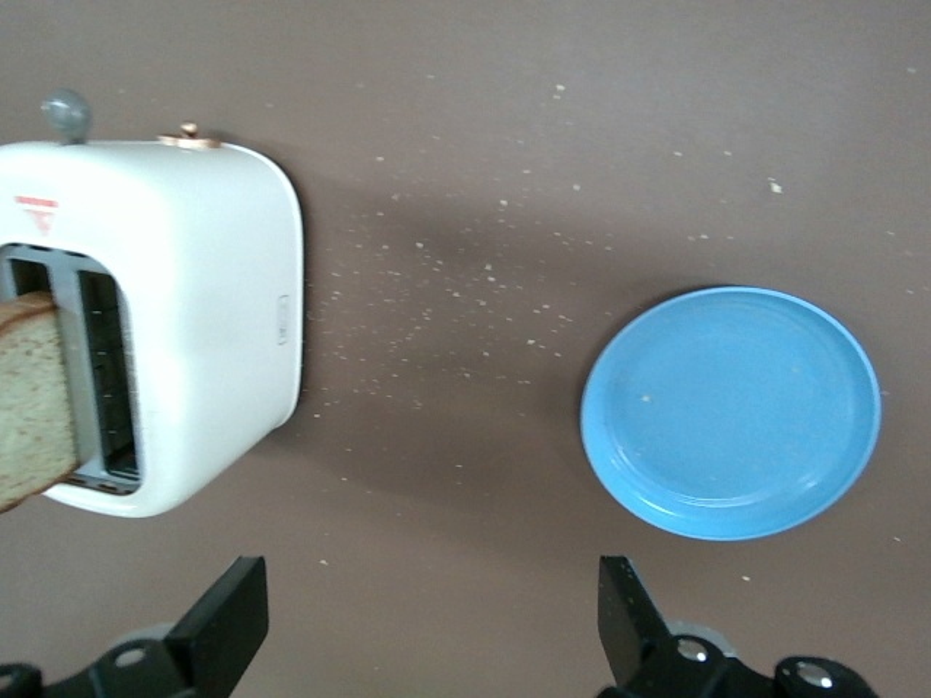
Q: Would you say the toaster or the blue plate near <732, 407> is closer to the gripper's fingertips?
A: the toaster
B: the blue plate
A: A
Q: To reach the slice, does the blue plate near <732, 407> need to go left or right, judging by the image?
A: left
B: right
A: A
Q: Advancing 10 cm: do the gripper fingertips pass the slice?
A: No
B: Yes
A: A
Q: As the frame is displayed, does the slice sit down or up from the toaster?
A: up
B: down
A: B
